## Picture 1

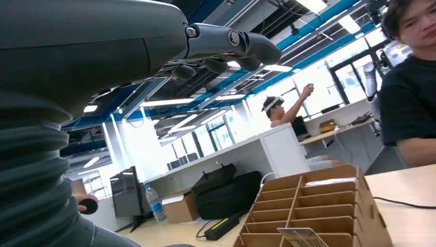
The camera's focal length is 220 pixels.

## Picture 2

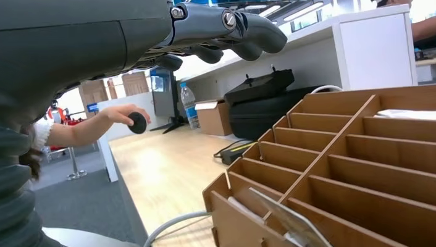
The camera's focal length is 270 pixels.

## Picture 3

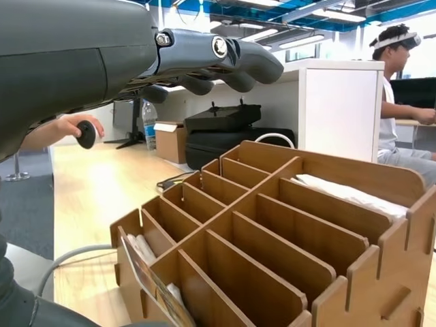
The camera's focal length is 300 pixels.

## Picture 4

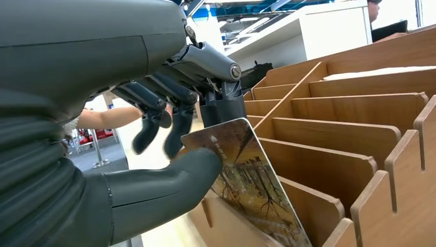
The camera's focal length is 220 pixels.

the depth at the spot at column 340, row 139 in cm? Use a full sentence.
The picture puts the spot at column 340, row 139 at a depth of 14 cm.
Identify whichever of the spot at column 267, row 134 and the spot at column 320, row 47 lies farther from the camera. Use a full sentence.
From the camera's viewpoint, the farther of the spot at column 267, row 134 and the spot at column 320, row 47 is the spot at column 320, row 47.
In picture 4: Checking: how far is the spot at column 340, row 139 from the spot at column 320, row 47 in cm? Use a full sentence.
The segment joining the spot at column 340, row 139 and the spot at column 320, row 47 has a length of 40 cm.
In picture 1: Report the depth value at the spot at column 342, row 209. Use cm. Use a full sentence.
The spot at column 342, row 209 has a depth from the camera of 32 cm.
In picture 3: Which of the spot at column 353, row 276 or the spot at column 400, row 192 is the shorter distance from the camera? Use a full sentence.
Between the spot at column 353, row 276 and the spot at column 400, row 192, the one closer to the camera is the spot at column 353, row 276.
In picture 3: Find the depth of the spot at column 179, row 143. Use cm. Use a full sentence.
The z-distance from the camera to the spot at column 179, row 143 is 94 cm.
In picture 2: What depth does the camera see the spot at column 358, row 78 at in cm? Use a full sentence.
Seen from the camera, the spot at column 358, row 78 lies at a depth of 51 cm.
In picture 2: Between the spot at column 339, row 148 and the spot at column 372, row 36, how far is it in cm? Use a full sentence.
The distance separating the spot at column 372, row 36 and the spot at column 339, row 148 is roughly 40 cm.
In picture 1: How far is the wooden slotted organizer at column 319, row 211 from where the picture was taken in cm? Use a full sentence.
From where the picture was taken, the wooden slotted organizer at column 319, row 211 is about 35 cm away.
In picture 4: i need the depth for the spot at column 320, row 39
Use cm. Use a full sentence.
Seen from the camera, the spot at column 320, row 39 lies at a depth of 47 cm.
